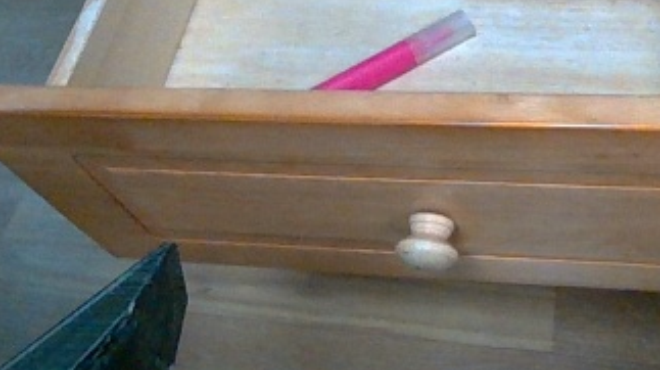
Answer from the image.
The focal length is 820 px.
gripper approach distance the drawer at (477, 119)	16.2 centimeters.
TCP lateral offset to the pink marker at (391, 60)	Left: 3.2 centimeters.
forward gripper travel left to the pink marker at (391, 60)	30.0 centimeters.
